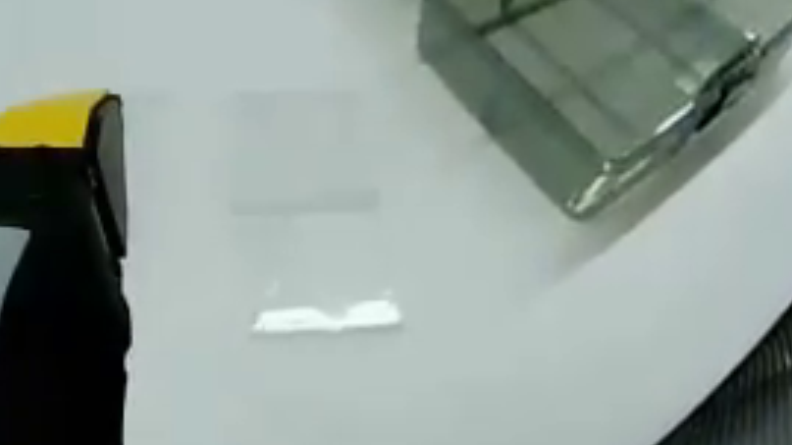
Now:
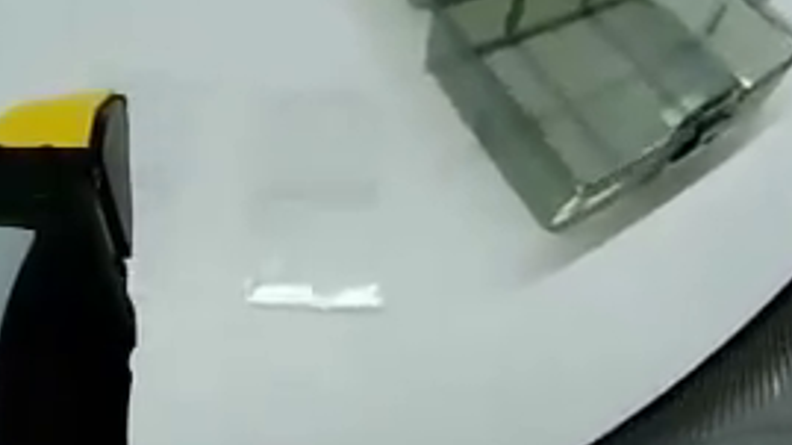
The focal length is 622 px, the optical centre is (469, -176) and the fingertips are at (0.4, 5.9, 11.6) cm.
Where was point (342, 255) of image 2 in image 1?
[348, 269]
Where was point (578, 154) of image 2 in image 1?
[598, 131]
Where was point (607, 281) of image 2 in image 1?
[640, 268]
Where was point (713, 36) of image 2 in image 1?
out of view
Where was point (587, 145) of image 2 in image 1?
[604, 121]
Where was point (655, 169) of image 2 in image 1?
[679, 140]
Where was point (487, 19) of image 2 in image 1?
out of view
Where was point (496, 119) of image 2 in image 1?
[504, 102]
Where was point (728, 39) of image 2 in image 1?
[734, 0]
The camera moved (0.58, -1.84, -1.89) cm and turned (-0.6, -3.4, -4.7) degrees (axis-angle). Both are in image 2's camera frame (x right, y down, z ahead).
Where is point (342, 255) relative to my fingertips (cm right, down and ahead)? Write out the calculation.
In image 1: (348, 269)
Lens distortion: too large to triangulate
Estimated depth ~ 18.8 cm
Right of the camera ~ -4.7 cm
Down from the camera ~ 16.1 cm
Offset = (right, down, depth) - fingertips = (-4.7, 16.1, 18.8) - (0.4, 5.9, 11.6) = (-5.1, 10.2, 7.2) cm
Between the fingers? no
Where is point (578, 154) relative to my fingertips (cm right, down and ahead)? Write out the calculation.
In image 1: (598, 131)
Lens distortion: too large to triangulate
Estimated depth ~ 24.8 cm
Right of the camera ~ 4.9 cm
Down from the camera ~ 14.8 cm
Offset = (right, down, depth) - fingertips = (4.9, 14.8, 24.8) - (0.4, 5.9, 11.6) = (4.5, 8.9, 13.2) cm
Between the fingers? no
